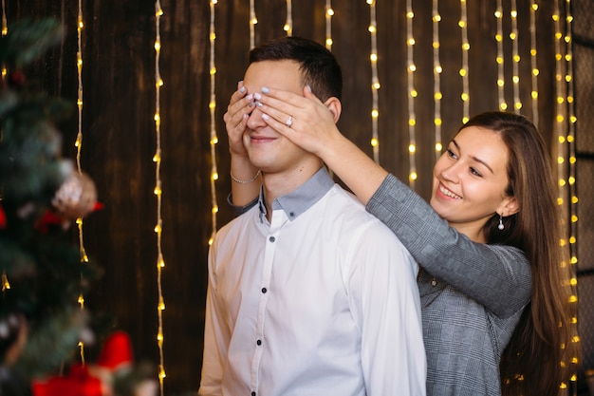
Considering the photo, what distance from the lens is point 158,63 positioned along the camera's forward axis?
9.64ft

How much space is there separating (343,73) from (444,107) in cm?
62

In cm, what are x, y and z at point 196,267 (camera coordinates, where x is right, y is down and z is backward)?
(-48, 34, -295)

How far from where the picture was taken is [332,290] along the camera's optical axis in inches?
54.5

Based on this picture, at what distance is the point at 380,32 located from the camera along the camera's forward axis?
3.23 m

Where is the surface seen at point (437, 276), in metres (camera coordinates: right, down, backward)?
(0.36, 0.20, -1.54)

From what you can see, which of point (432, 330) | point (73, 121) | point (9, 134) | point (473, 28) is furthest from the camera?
point (473, 28)

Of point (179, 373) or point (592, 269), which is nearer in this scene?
point (179, 373)

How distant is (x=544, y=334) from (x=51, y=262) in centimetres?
150

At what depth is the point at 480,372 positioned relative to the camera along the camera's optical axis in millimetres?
1606

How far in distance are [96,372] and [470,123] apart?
60.0 inches

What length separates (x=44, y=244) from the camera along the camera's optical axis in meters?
0.63

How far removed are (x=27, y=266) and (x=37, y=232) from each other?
7 centimetres

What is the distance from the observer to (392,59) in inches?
128

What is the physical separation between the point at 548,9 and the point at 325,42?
4.73 feet

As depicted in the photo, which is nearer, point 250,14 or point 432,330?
point 432,330

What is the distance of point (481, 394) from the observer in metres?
1.59

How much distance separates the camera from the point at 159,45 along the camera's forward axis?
2.94 metres

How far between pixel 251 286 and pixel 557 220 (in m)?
0.92

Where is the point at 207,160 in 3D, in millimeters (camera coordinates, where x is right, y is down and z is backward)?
(-436, -184, -2967)

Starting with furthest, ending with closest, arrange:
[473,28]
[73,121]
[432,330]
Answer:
[473,28], [73,121], [432,330]

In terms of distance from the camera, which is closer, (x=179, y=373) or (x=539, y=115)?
(x=179, y=373)

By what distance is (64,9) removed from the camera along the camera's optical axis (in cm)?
290
